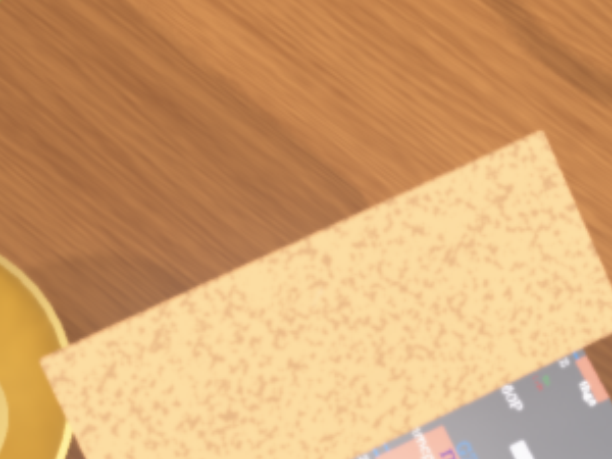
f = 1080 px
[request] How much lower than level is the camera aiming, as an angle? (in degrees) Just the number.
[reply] 72
